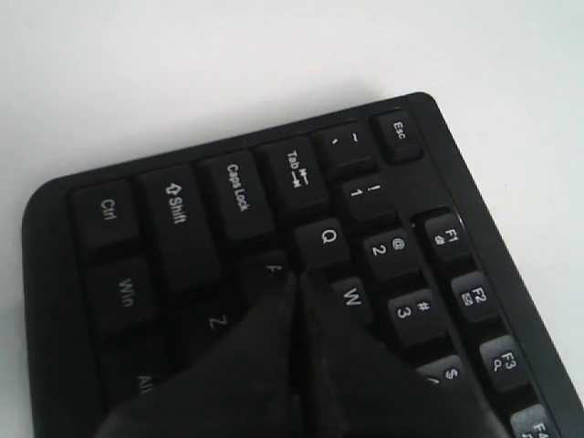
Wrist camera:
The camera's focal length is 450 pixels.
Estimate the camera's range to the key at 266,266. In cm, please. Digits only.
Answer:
13.0
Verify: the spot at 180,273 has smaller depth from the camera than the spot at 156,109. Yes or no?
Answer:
Yes.
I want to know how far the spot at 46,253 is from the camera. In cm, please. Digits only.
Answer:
12.8
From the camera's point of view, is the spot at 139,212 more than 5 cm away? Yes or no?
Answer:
Yes.
